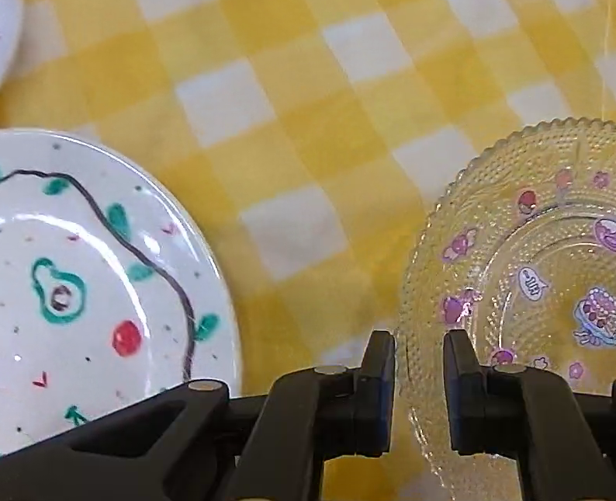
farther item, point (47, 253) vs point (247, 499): point (47, 253)
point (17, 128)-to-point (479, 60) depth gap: 6 cm
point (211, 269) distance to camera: 19 cm
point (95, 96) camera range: 21 cm
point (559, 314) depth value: 17 cm
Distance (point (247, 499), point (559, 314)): 14 cm
